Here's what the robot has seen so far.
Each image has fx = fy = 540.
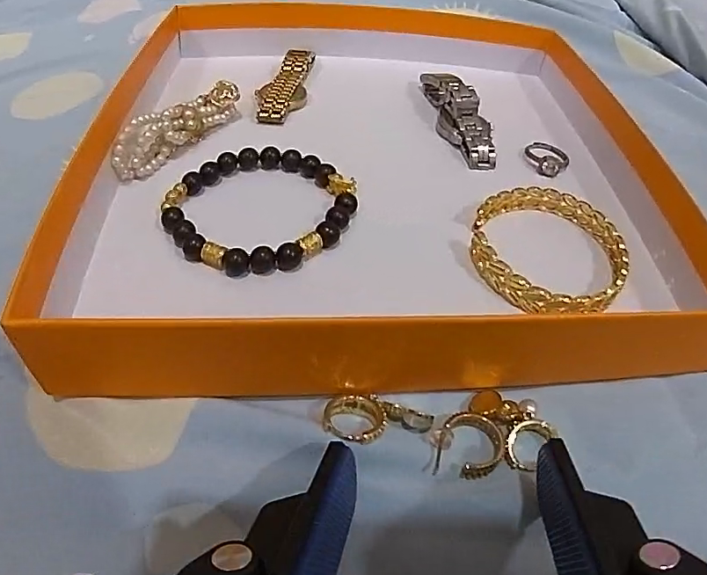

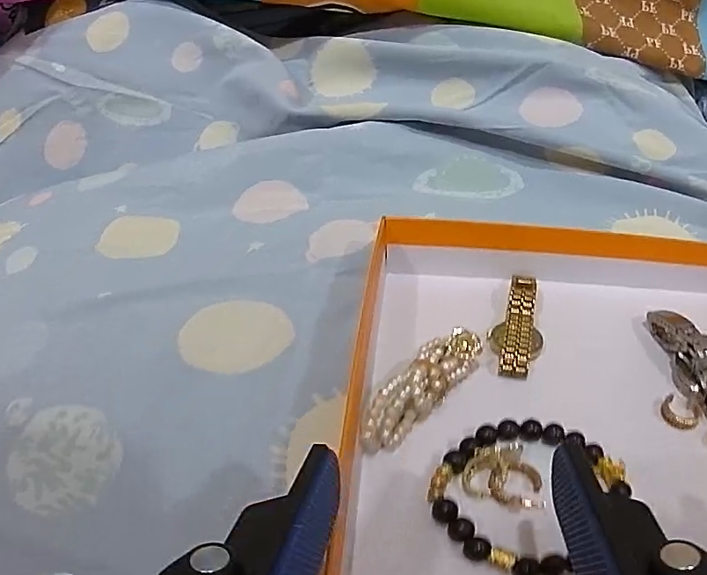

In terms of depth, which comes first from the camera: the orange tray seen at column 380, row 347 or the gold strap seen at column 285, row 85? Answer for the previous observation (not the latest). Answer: The orange tray, I think.
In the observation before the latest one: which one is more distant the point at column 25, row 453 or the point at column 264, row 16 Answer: It's the point at column 264, row 16.
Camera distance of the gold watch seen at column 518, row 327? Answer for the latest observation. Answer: About 21.9 cm.
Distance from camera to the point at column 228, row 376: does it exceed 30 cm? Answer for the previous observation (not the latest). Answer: No.
